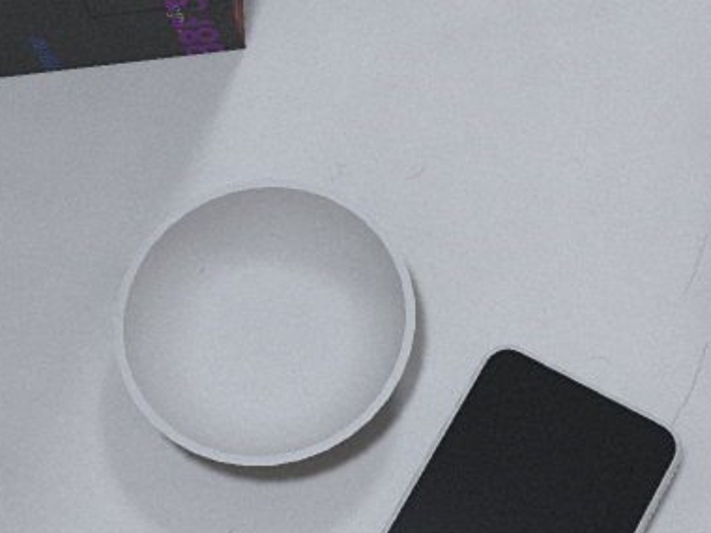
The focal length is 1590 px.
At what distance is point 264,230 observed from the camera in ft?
1.74

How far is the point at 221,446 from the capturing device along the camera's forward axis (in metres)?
0.49

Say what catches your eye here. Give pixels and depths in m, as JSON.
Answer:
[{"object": "bowl", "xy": [264, 322], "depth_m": 0.523}]

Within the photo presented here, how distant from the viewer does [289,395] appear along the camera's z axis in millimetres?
513

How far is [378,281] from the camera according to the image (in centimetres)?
51.5

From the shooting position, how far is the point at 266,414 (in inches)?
20.13

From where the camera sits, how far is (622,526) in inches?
19.06

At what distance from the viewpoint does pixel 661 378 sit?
50.8cm
